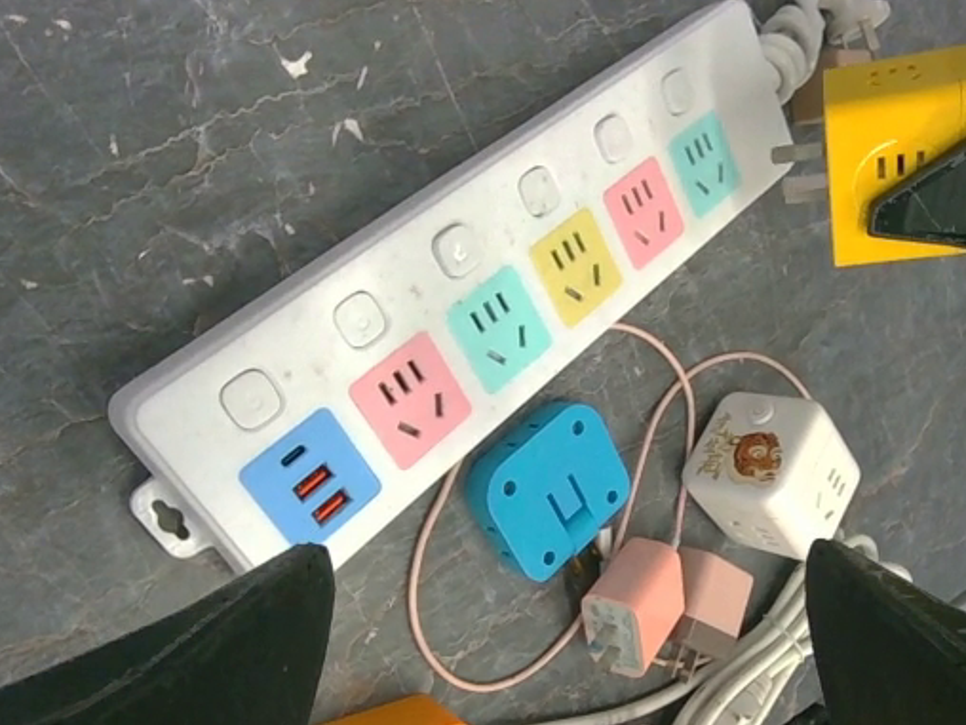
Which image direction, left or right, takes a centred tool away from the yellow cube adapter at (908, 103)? left
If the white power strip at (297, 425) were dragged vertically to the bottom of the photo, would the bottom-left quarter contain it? yes
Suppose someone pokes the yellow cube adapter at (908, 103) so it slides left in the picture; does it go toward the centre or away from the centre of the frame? toward the centre
